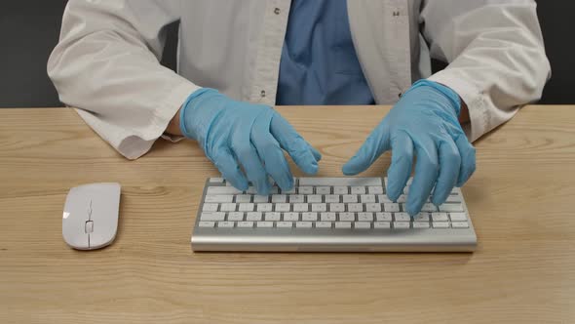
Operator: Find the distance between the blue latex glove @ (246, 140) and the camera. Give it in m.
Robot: 0.887 m.
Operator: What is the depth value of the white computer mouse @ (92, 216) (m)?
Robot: 0.851 m.
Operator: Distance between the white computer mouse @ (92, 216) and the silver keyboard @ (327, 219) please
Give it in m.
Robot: 0.246 m.
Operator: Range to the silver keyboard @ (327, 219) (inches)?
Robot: 32.9 in.
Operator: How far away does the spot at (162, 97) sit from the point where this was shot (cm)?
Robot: 98.3 cm.
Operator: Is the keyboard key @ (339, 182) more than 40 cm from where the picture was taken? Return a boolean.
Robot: True
